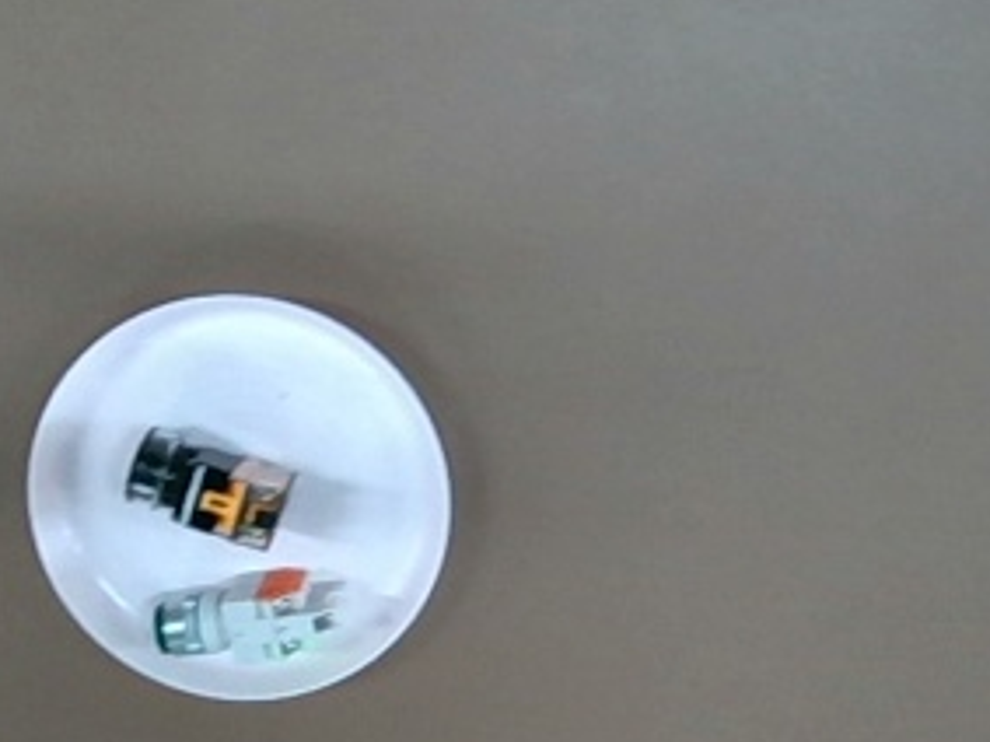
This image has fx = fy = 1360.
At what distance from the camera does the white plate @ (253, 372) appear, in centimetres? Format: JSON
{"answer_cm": 58.7}
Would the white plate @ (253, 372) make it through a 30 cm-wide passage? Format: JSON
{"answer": true}
